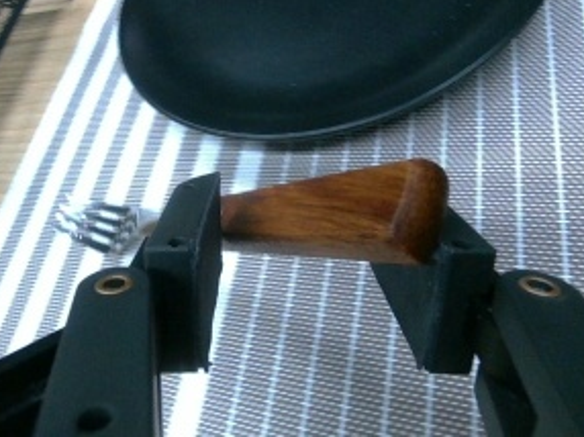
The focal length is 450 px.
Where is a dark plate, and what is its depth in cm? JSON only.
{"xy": [288, 43], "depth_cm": 21.5}
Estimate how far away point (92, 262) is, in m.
0.21
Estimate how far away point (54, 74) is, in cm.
28.9
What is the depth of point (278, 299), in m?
0.17
